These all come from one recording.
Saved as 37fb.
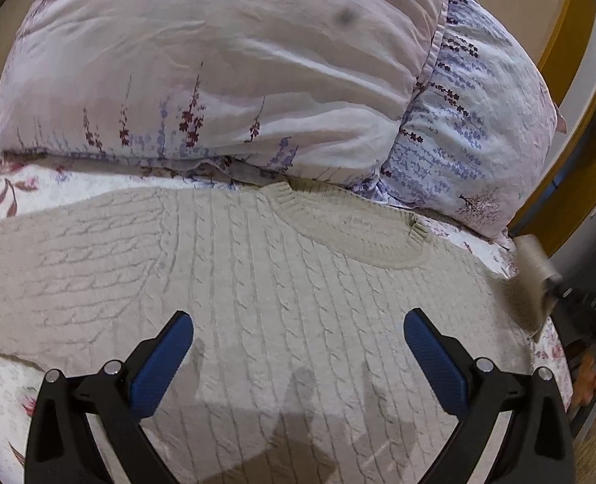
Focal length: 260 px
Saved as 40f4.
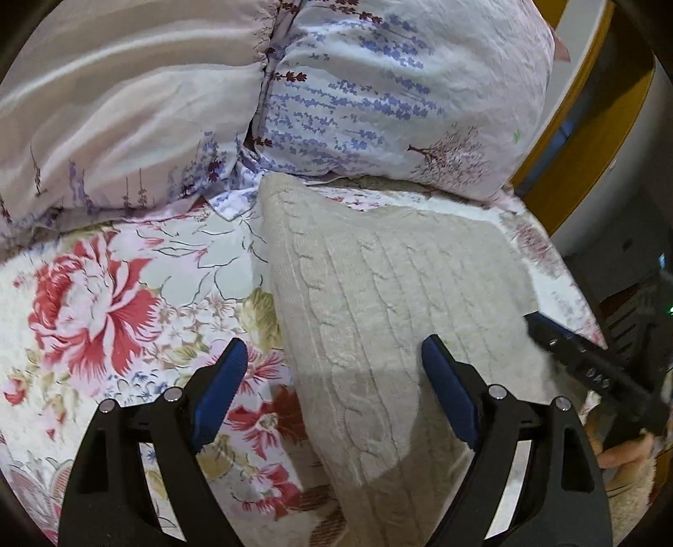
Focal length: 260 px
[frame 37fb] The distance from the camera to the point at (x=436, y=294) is ten inches.
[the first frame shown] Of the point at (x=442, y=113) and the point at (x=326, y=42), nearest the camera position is the point at (x=326, y=42).
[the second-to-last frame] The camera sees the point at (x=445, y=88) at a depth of ten inches.
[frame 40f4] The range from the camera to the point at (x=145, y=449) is three inches.
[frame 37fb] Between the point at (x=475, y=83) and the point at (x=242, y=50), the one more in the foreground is the point at (x=242, y=50).
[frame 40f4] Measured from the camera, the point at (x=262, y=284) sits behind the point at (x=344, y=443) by three inches.
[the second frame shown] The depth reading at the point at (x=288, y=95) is seven inches.
